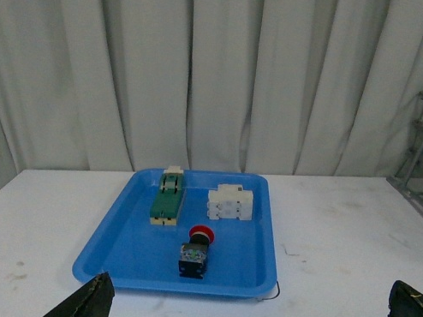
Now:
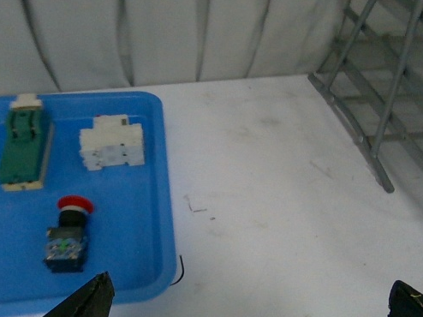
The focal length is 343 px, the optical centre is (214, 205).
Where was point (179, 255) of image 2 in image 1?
[276, 280]
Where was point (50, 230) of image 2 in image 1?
[184, 244]
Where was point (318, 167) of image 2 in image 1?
[397, 239]
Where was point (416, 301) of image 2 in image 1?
on the gripper
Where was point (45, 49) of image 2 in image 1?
[191, 141]
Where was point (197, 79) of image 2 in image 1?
[293, 173]
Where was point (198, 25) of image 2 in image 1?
[299, 132]
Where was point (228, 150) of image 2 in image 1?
[317, 219]
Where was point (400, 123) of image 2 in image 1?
out of view
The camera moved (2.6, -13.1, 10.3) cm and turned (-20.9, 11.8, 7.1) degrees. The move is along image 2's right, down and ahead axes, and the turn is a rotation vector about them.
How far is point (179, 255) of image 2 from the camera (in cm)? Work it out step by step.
In image 1: (276, 280)
Lens distortion: small
Without the rotation = (276, 280) rotated by (20.9, -11.8, -7.1) degrees = (205, 149)
Parallax in y = 149 - 255 = -106 px
Pixels from centre = 149 - 205 = -56 px
Depth = (focal length · move down - pixels from centre · move ahead) / parallax = (343 · (-13.1) - (-56) · 10.3) / (-106) = (-4493.3 - (-576.8)) / (-106) = -3916.5 / (-106) = 36.9 cm
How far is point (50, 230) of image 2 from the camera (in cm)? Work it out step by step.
In image 1: (184, 244)
Lens distortion: small
Without the rotation = (184, 244) rotated by (20.9, -11.8, -7.1) degrees = (106, 124)
Parallax in y = 124 - 230 = -106 px
Pixels from centre = 124 - 205 = -81 px
Depth = (focal length · move down - pixels from centre · move ahead) / parallax = (343 · (-13.1) - (-81) · 10.3) / (-106) = (-4493.3 - (-834.3)) / (-106) = -3659 / (-106) = 34.5 cm
